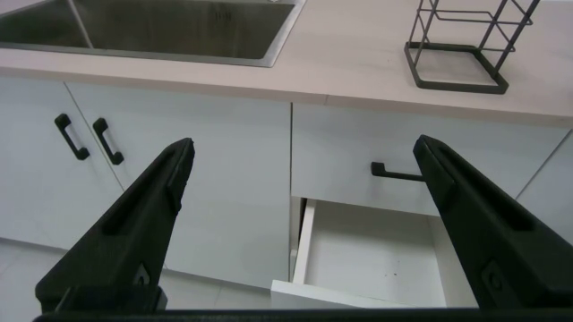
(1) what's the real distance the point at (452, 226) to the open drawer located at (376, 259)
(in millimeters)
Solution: 587 millimeters.
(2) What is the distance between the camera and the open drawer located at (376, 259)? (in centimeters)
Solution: 64.3 centimeters.
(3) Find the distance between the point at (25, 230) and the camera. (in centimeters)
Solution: 86.8 centimeters.
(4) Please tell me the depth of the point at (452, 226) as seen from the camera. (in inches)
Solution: 4.1 inches.
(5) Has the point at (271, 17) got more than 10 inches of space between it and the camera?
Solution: Yep.
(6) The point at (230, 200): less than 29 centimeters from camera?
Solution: Nope.
